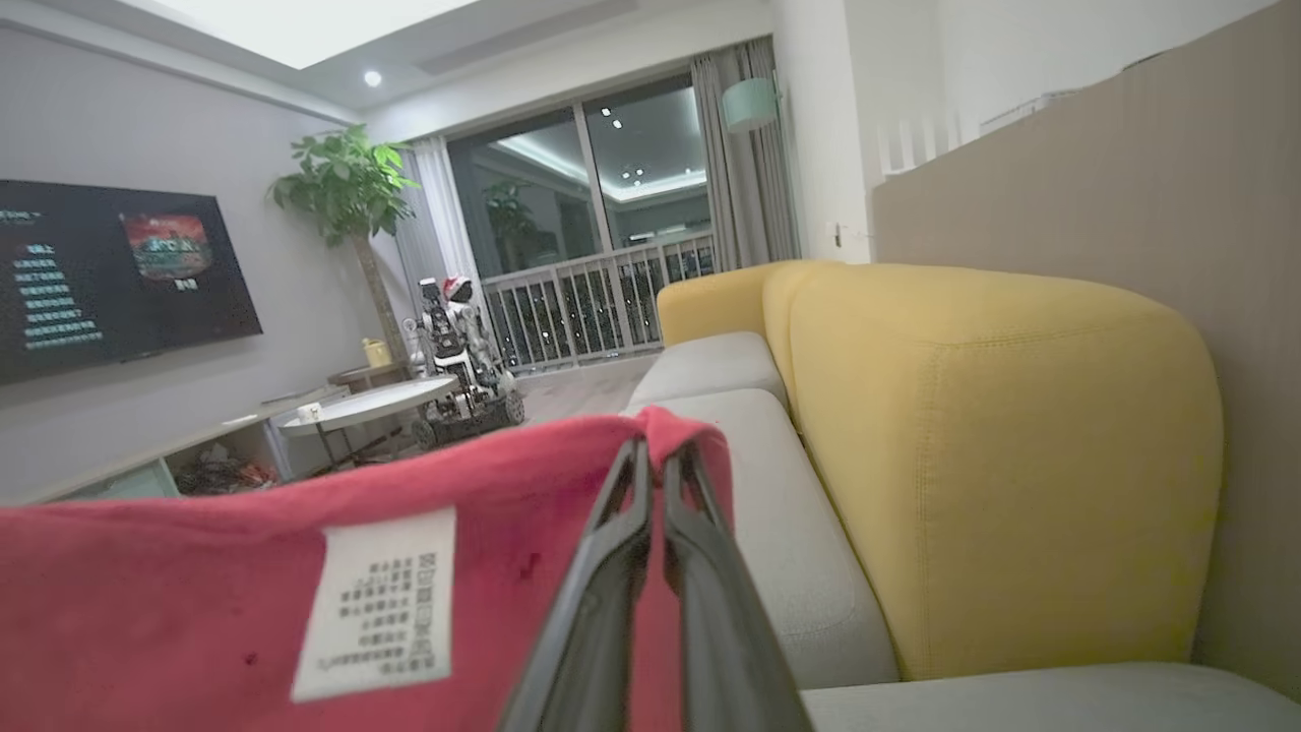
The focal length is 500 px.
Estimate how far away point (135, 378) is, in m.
2.142
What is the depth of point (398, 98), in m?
3.678
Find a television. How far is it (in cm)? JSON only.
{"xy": [111, 270], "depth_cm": 207.5}
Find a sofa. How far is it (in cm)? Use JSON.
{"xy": [996, 458], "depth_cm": 45.6}
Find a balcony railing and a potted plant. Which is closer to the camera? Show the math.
Balcony railing: at (599, 304), depth ≈ 400.1 cm
Potted plant: at (346, 189), depth ≈ 325.2 cm
Compare the depths: 325.2 < 400.1
Answer: potted plant
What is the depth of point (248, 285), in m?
2.730
